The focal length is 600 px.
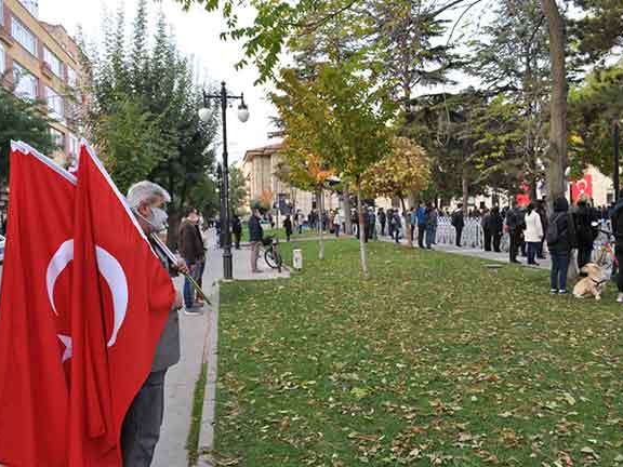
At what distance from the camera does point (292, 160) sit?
2252 centimetres

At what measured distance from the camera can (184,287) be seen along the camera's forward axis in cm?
1159

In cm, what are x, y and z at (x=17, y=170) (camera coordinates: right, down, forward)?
(-156, -34, 314)

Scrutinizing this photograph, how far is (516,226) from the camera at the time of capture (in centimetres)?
1876

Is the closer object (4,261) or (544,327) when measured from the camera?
(4,261)

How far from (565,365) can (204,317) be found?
6336 mm

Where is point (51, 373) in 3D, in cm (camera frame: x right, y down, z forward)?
(-135, 73, 309)

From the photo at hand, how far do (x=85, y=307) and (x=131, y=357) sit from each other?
353 mm

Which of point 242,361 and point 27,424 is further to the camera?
point 242,361

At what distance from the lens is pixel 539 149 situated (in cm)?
2236

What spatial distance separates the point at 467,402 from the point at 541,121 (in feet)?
59.9

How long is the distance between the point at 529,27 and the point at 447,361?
15.6 m

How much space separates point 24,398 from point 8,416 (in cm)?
15

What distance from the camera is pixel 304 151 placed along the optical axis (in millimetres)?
21173

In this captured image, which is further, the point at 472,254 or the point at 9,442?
the point at 472,254

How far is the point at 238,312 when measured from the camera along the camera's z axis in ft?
35.5

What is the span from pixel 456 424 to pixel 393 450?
740 mm

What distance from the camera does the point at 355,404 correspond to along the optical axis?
5407 millimetres

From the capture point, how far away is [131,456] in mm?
3347

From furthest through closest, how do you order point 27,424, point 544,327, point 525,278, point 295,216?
point 295,216 → point 525,278 → point 544,327 → point 27,424

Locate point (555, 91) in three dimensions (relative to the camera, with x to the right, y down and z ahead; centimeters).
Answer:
(498, -291, 1240)

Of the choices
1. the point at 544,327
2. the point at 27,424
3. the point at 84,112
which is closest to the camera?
the point at 27,424

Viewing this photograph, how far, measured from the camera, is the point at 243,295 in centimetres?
1314
